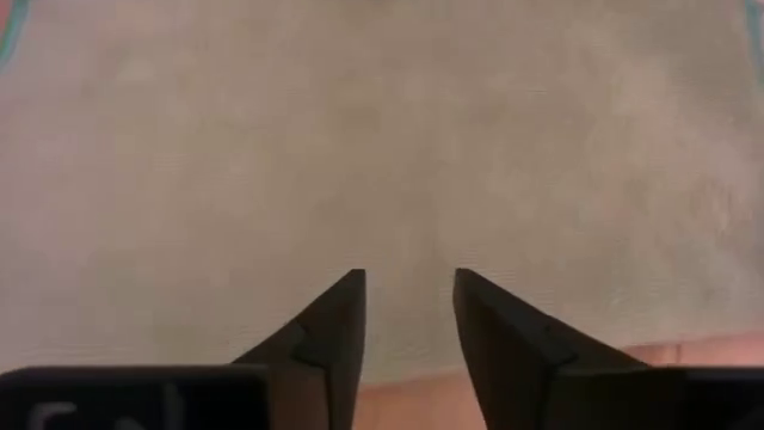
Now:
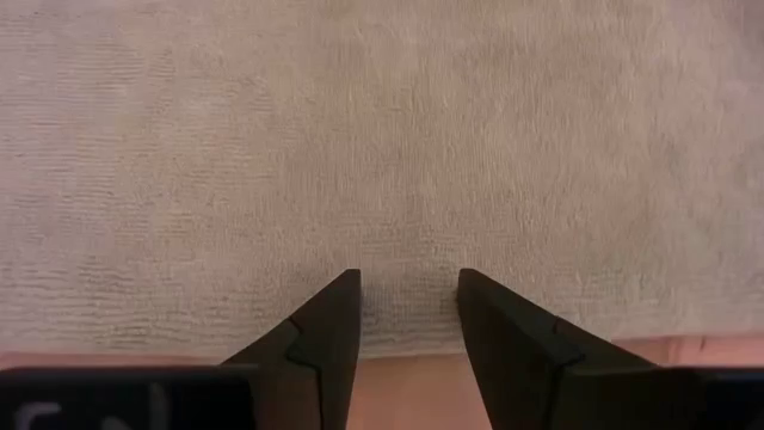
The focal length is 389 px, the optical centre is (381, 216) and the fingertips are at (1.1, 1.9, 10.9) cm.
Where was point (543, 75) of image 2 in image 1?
[533, 127]
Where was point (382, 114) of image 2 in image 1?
[395, 162]
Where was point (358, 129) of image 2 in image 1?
[374, 176]
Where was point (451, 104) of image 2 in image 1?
[456, 153]
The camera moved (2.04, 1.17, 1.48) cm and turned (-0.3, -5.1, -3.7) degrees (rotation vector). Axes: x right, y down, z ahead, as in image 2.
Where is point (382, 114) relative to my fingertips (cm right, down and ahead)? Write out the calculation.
Match in image 1: (395, 162)
Lens distortion: small
Without the rotation = (395, 162) rotated by (0.3, 5.1, 3.7) degrees = (433, 162)
Shift in x = 433 − 382 = 51 px
Pixels from centre = 433 − 381 = 52 px
Depth = (focal length × move right − pixels from centre × move ahead) ÷ shift = (389 × 2.04 − 52 × 1.48) ÷ 51 = (793.56 − 76.96) ÷ 51 = 716.6 ÷ 51 = 14.1 cm
Right of the camera = (x − centre x) × depth ÷ focal length = (382 − 381) × 14.1 ÷ 389 = 0.0 cm
Down from the camera = (y − centre y) × depth ÷ focal length = (114 − 216) × 14.1 ÷ 389 = -3.7 cm
Offset = (right, down, depth) − fingertips = (0.0, -3.7, 14.1) − (1.1, 1.9, 10.9) = (-1.1, -5.6, 3.2) cm
Would closing now pinch that exact spot? no
